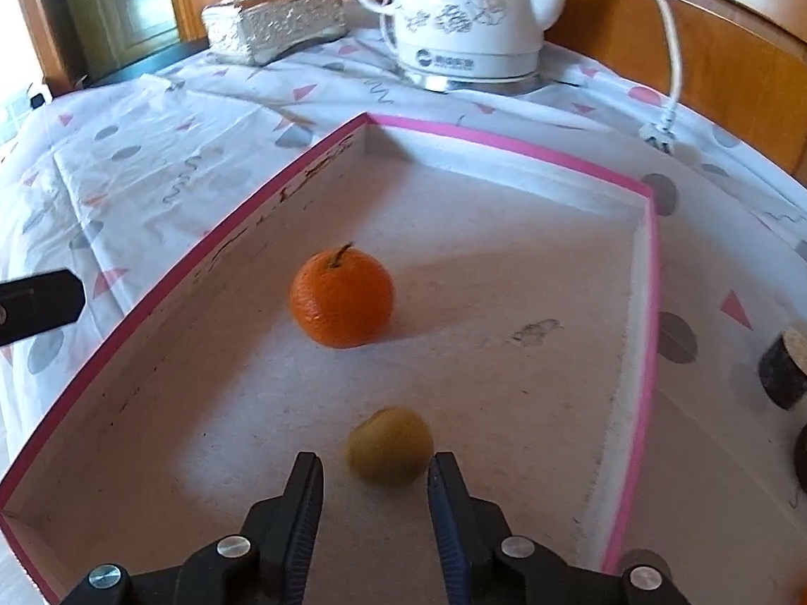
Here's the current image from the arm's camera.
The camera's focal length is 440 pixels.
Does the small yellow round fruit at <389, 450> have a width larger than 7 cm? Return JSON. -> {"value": false}
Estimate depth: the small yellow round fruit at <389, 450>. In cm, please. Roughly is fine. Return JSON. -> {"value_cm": 13}
